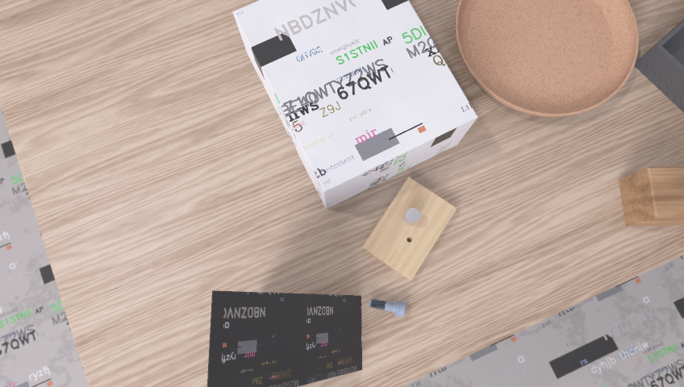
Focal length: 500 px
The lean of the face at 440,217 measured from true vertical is 90 deg.
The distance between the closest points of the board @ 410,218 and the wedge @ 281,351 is 3.3 centimetres.
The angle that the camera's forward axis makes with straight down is 12 deg.
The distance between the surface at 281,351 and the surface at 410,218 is 15.3 centimetres.
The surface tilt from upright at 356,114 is 90 deg.
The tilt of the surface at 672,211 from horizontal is 0 deg.
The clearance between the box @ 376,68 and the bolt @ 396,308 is 8.3 centimetres.
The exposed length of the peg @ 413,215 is 1.6 centimetres.
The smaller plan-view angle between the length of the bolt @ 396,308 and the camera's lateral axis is 11 deg.
